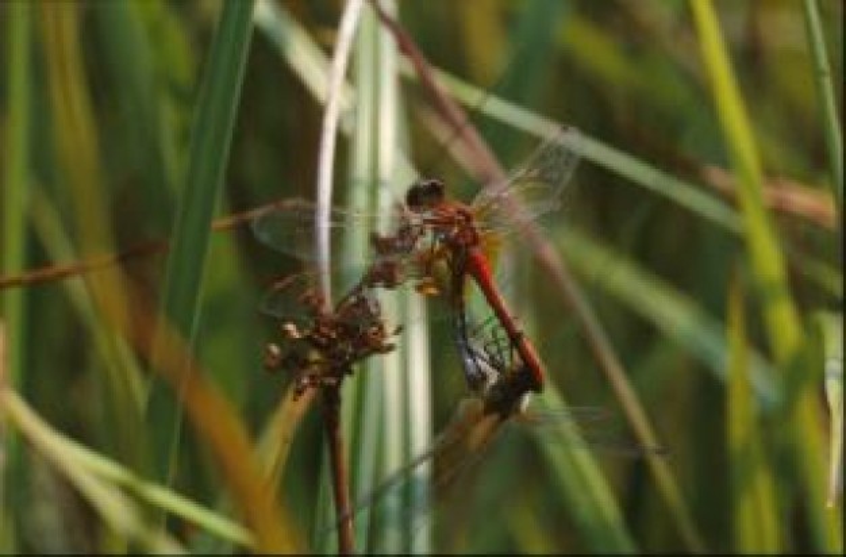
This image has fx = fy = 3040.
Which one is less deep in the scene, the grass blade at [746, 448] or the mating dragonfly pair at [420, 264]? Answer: Looks like the mating dragonfly pair.
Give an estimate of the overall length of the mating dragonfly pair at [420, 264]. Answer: around 5.6 cm
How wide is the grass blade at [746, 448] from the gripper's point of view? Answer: Around 0.6 cm, I'd say.
